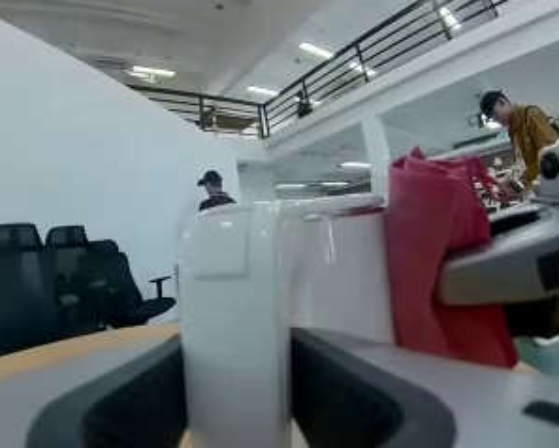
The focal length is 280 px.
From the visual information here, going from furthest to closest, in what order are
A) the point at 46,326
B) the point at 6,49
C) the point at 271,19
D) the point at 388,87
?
the point at 271,19 > the point at 388,87 > the point at 6,49 > the point at 46,326

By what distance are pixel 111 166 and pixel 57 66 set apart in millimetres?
1279

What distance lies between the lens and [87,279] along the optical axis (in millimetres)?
1964

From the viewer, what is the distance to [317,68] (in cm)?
489.4

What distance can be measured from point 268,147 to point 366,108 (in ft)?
7.985

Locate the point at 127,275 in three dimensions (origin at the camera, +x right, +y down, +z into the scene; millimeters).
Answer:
(-1390, 505, 2391)

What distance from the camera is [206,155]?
3278 millimetres

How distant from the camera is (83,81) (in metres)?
2.355

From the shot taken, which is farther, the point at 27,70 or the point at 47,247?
the point at 27,70

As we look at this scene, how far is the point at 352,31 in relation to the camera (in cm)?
634.7

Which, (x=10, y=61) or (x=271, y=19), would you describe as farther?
(x=271, y=19)

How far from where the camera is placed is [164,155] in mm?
2929

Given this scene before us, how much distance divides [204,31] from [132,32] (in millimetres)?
1842

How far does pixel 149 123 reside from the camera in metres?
2.830

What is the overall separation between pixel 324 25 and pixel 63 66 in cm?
606.9

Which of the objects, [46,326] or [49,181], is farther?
[49,181]

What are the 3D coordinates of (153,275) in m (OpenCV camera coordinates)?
(-1.292, 0.560, 2.761)

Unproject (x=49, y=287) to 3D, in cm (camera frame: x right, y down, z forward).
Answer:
(-131.2, 40.2, 133.1)

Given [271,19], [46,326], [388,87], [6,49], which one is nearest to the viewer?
[46,326]

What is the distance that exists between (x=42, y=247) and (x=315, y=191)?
833.5 centimetres

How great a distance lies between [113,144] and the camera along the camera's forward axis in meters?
2.566

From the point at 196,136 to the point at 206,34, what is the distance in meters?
5.058

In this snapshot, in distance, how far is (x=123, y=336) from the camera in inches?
24.40
